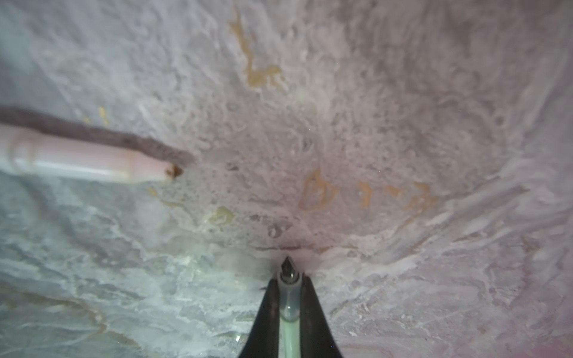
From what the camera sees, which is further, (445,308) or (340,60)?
(445,308)

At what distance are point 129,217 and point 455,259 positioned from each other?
0.504 feet

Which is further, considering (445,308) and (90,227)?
(445,308)

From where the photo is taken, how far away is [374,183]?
72mm

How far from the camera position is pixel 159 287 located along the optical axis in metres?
0.087

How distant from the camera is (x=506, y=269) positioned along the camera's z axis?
128 mm

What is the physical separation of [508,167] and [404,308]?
0.108 metres

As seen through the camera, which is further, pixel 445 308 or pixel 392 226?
pixel 445 308

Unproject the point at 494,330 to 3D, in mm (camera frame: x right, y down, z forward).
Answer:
(210, 149, 204)

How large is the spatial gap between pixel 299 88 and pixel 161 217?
5.8cm

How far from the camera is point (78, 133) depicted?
50mm

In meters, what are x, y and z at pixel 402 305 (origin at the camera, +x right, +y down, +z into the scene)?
(0.077, 0.083, 0.135)

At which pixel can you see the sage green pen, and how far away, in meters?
(289, 312), 0.095 meters

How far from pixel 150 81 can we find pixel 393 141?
0.068m

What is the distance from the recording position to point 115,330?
0.101m

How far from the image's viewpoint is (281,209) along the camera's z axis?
0.239ft

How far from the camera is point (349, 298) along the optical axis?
0.118 meters

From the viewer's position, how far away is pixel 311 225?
3.13 inches
